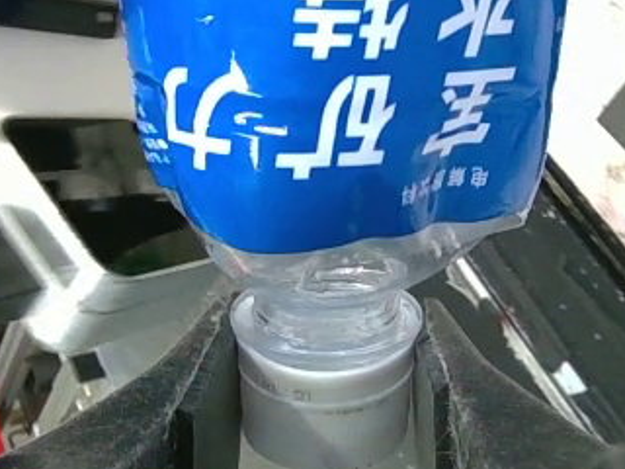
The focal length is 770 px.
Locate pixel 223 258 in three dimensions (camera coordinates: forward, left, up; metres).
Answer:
(0.100, 0.011, -0.003)

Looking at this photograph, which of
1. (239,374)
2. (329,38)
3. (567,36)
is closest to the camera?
(329,38)

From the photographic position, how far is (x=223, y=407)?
99 mm

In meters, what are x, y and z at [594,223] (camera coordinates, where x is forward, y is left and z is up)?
(0.353, -0.133, 0.005)

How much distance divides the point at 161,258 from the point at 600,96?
24.8cm

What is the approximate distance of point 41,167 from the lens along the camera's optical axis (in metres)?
0.16

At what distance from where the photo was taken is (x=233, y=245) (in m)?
0.10

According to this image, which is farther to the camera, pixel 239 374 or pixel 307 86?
pixel 239 374

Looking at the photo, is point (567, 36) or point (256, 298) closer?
point (256, 298)

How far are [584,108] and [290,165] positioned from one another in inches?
11.61

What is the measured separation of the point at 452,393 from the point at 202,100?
0.05 metres

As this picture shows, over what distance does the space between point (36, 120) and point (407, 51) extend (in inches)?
3.86

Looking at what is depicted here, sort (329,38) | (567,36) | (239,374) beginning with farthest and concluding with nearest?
(567,36)
(239,374)
(329,38)

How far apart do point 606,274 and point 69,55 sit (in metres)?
0.27

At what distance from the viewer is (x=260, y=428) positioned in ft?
0.40

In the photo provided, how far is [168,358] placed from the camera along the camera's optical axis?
4.36 inches

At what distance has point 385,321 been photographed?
0.382 ft

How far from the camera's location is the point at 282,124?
8.7cm

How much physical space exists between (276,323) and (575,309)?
28.5 cm

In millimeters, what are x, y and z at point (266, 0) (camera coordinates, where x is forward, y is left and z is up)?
(81, 5, 25)

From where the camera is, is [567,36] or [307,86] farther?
[567,36]

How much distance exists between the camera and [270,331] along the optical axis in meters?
0.12

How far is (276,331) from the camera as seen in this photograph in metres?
0.12
